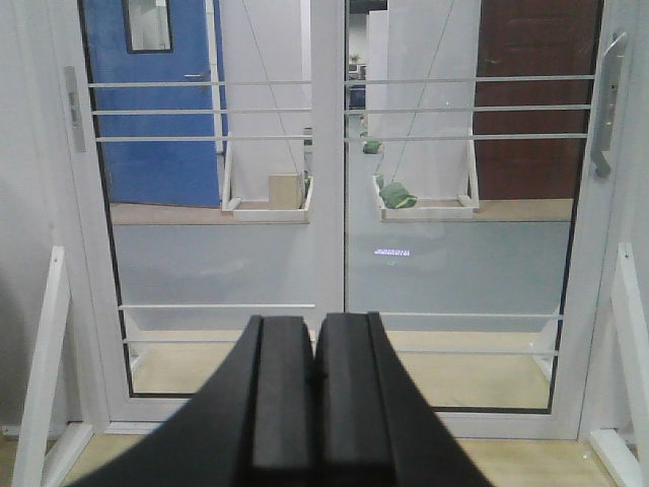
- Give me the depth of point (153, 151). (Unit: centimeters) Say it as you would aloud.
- one hundred twenty-eight centimetres
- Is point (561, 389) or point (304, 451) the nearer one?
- point (304, 451)
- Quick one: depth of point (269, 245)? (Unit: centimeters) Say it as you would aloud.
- one hundred thirty-two centimetres
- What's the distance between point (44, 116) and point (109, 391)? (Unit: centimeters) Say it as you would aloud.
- seventy-six centimetres
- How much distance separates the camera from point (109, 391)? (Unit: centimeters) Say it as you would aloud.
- one hundred forty-three centimetres
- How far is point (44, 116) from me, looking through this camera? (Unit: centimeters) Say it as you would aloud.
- one hundred twenty-two centimetres
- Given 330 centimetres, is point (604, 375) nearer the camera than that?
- yes
